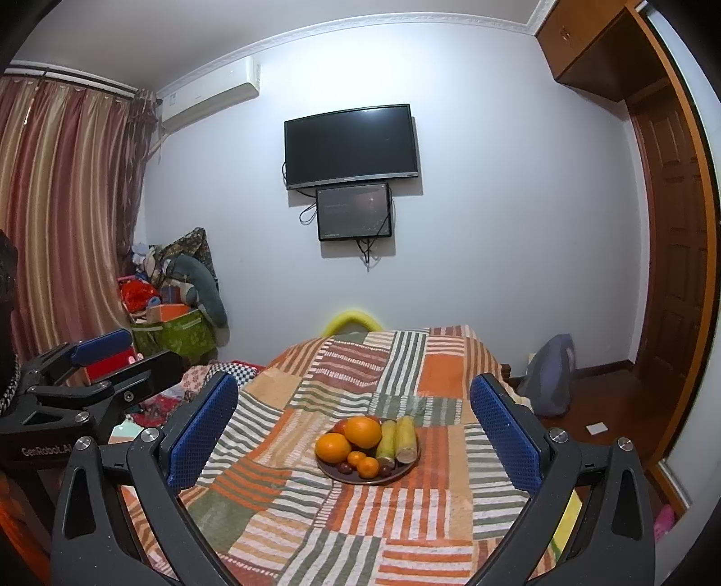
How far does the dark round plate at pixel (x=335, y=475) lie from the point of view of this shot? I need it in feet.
Around 1.3 feet.

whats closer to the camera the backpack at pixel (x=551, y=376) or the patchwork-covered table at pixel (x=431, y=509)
Going with the patchwork-covered table.

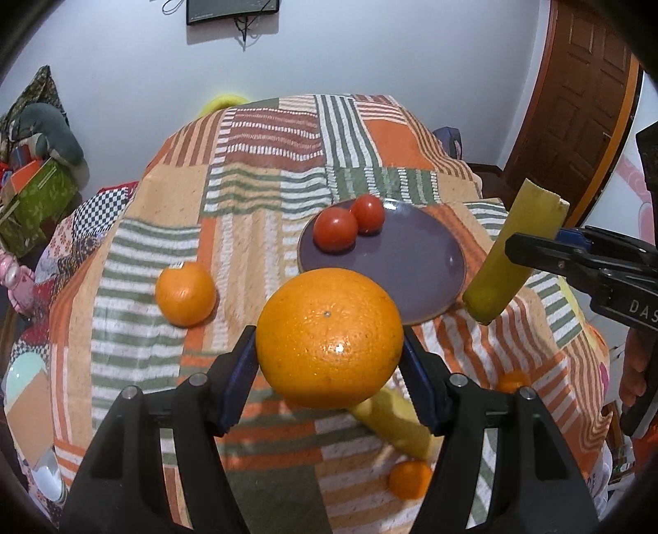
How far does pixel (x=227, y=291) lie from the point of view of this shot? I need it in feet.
Around 0.8 feet.

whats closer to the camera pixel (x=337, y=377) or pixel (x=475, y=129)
Going with pixel (x=337, y=377).

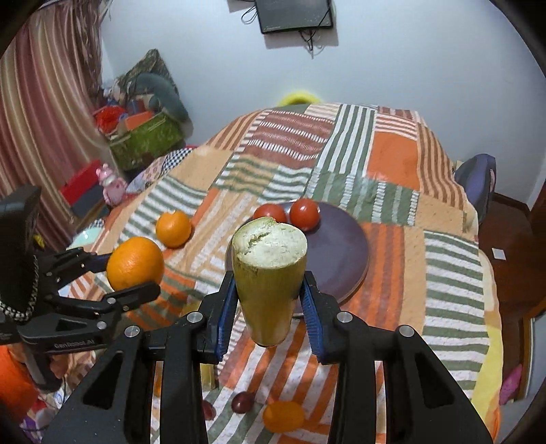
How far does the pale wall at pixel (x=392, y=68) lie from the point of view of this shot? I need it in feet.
Around 2.4 feet.

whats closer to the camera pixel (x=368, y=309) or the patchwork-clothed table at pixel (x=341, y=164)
Going with pixel (x=368, y=309).

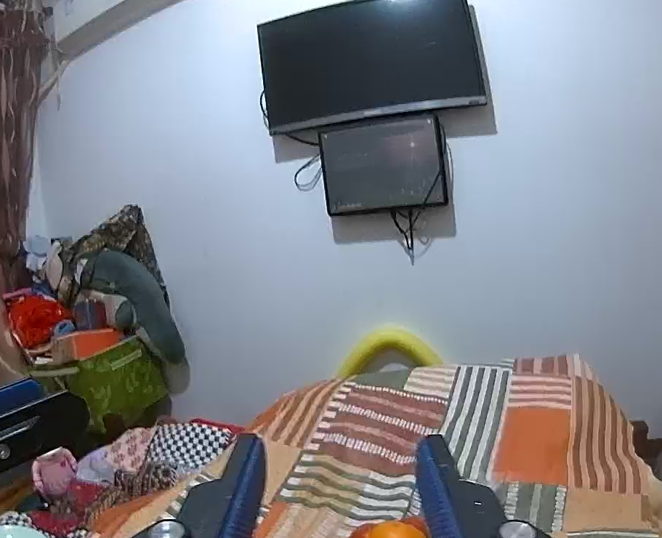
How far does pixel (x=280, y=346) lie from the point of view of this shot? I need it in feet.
Around 5.5 feet.

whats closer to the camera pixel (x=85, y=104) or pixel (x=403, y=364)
Going with pixel (x=403, y=364).

